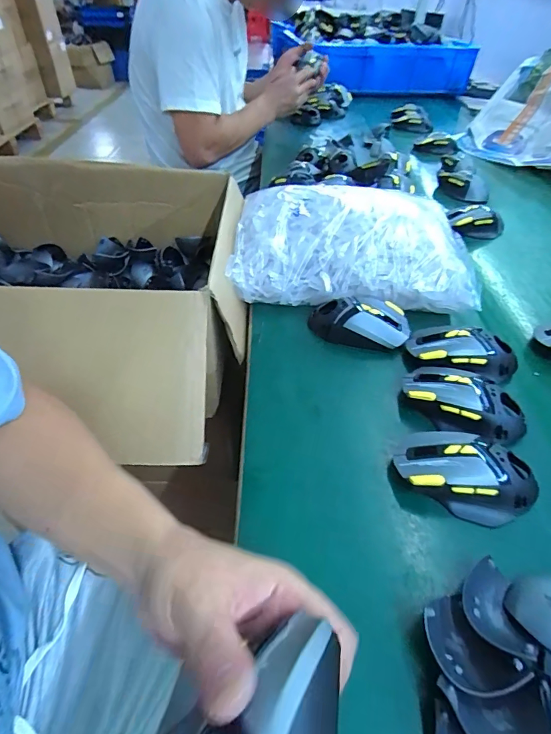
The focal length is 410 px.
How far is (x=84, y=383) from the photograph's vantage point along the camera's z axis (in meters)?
0.418

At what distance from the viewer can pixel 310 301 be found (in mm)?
535

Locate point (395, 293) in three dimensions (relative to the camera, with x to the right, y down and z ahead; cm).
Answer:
(14.9, -9.1, 52.0)

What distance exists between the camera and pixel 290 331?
0.531 metres

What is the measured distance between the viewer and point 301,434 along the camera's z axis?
40.9 cm

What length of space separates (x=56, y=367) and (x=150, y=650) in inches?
11.11

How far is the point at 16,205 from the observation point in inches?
28.40

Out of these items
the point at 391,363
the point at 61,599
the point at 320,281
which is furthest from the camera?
the point at 320,281

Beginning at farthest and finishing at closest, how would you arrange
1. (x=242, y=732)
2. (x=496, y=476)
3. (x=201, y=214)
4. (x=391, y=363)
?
(x=201, y=214), (x=391, y=363), (x=496, y=476), (x=242, y=732)

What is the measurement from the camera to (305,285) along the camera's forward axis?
533 millimetres

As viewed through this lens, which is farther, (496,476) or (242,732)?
(496,476)

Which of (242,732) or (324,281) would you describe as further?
(324,281)

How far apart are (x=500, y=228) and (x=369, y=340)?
0.421 m

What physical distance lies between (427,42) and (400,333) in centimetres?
143.7

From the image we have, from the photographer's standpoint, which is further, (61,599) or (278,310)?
(278,310)

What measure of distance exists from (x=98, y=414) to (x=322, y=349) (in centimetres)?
26.0

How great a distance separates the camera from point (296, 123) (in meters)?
1.187

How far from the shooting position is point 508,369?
0.455 meters

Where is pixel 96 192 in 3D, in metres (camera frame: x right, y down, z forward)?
(-0.307, -0.297, 0.711)

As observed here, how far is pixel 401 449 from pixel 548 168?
928 millimetres

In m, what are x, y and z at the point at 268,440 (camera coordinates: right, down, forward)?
(-0.007, 0.072, 0.401)

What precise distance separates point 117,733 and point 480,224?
812 mm

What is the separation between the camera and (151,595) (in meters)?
0.226
